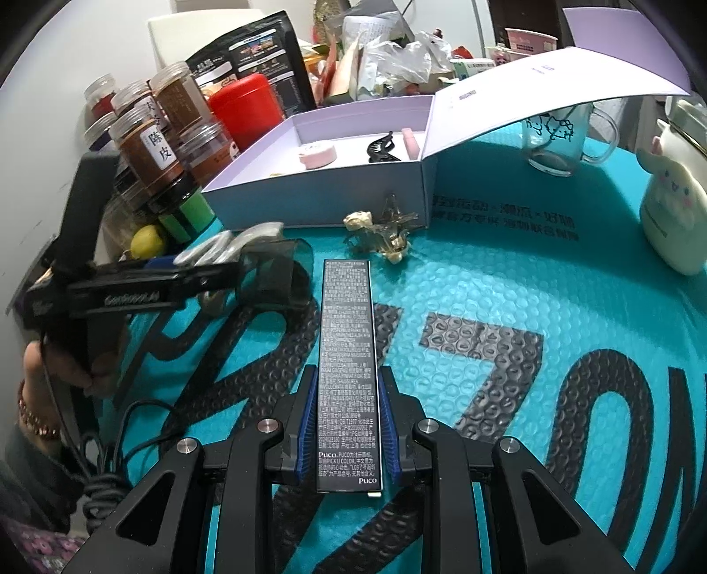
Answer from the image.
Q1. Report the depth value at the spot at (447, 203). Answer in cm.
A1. 21.2 cm

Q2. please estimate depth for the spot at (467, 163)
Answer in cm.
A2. 24.6 cm

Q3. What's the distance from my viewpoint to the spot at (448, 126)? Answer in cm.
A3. 16.0 cm

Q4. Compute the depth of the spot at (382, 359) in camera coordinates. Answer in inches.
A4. 5.7 in

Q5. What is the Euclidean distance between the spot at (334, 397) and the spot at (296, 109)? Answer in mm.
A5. 487 mm

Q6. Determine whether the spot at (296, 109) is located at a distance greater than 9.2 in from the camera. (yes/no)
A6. Yes

